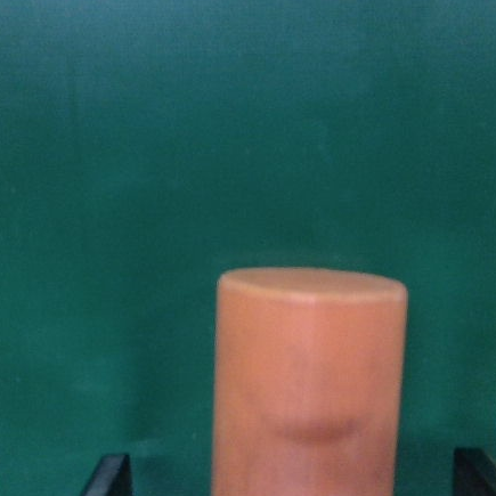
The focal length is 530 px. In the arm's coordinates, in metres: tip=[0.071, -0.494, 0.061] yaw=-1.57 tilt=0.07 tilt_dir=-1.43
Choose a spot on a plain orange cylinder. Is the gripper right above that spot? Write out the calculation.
Plain orange cylinder: at (305, 397)
Going straight down, the gripper lands at: (288, 463)
Offset right in the image ≈ 0.000 m
Offset up in the image ≈ 0.031 m
Image right, in the arm's axes = (cos(yaw), sin(yaw)) = (cos(-1.57), sin(-1.57)) = (0.001, -1.000)
Image up, in the arm's axes = (-sin(yaw), cos(yaw)) = (1.000, 0.001)
Move = offset right × image right + offset up × image up = 0.000 × (0.001, -1.000) + 0.031 × (1.000, 0.001) = (0.031, 0.000) m
New position = tip + move = (0.071, -0.494) + (0.031, 0.000) = (0.102, -0.494) m
Distance to move = √(0.031² + 0.000²) = 0.031 m
Lined up (within 0.02 m)? 0.031 ≥ 0.02, so no
